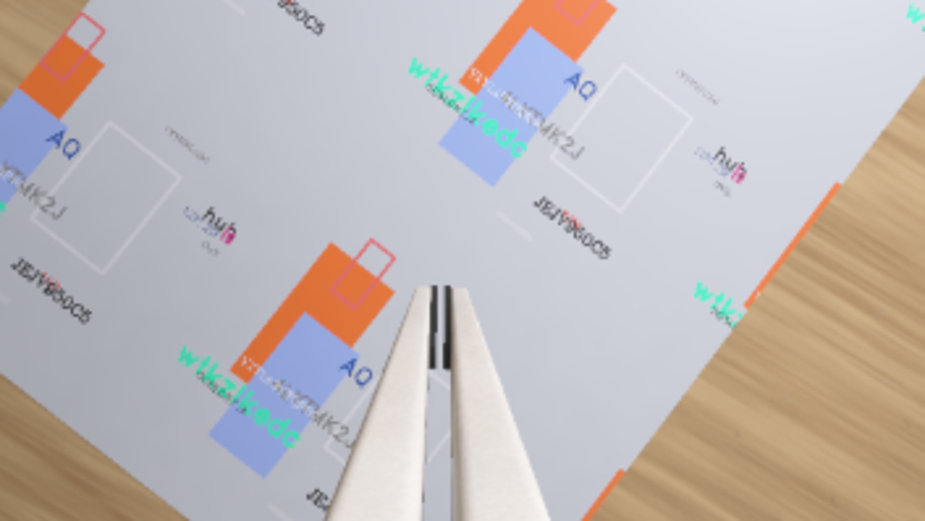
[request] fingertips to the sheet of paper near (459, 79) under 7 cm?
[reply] no
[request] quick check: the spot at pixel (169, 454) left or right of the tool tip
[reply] left
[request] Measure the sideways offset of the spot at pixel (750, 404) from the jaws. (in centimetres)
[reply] right by 9.2 cm
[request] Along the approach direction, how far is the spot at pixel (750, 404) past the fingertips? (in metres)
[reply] 0.107 m
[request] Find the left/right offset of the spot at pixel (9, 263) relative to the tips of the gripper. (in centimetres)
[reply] left by 12.6 cm
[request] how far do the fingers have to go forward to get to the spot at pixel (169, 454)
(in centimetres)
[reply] 9.5 cm
